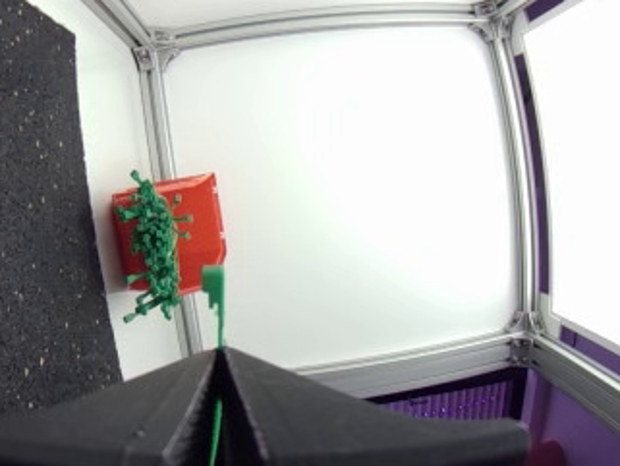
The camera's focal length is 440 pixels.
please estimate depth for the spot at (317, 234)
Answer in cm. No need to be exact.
88 cm

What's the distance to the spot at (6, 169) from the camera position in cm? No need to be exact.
27 cm

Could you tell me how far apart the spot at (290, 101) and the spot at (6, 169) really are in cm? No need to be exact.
63 cm

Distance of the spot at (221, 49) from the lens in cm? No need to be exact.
81 cm

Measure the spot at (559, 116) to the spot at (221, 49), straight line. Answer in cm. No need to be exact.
69 cm

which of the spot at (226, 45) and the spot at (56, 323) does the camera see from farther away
The spot at (226, 45)

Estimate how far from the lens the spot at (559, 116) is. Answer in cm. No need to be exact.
74 cm

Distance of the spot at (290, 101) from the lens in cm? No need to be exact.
84 cm

